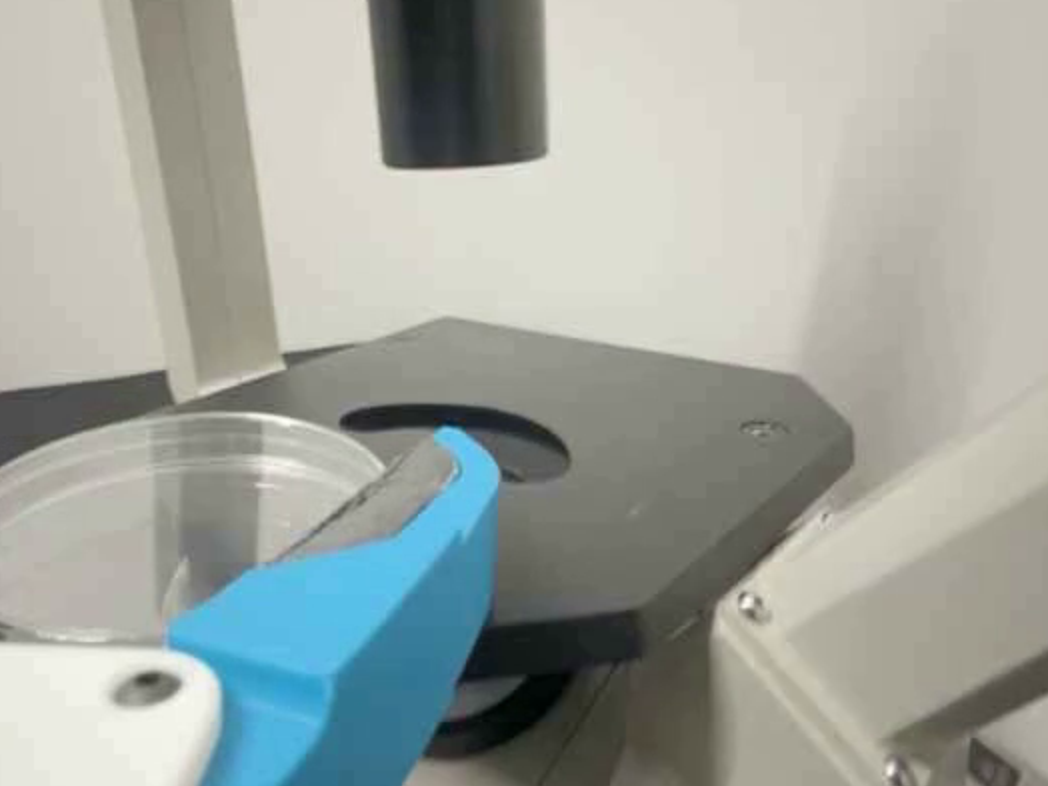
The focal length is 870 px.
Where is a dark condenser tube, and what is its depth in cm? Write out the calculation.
Location: (451, 21)
Opposite edges: (370, 30), (542, 28)
Apparent size = √((542 − 370)² + (30 − 28)²) = 172 px
Actual size ≈ 4.5 cm
Distance = focal length × actual size ÷ apparent size = 870 × 4.5 ÷ 172 = 22.8 cm
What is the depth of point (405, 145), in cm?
23.5
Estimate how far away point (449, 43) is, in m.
0.223
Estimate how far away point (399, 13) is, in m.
0.224
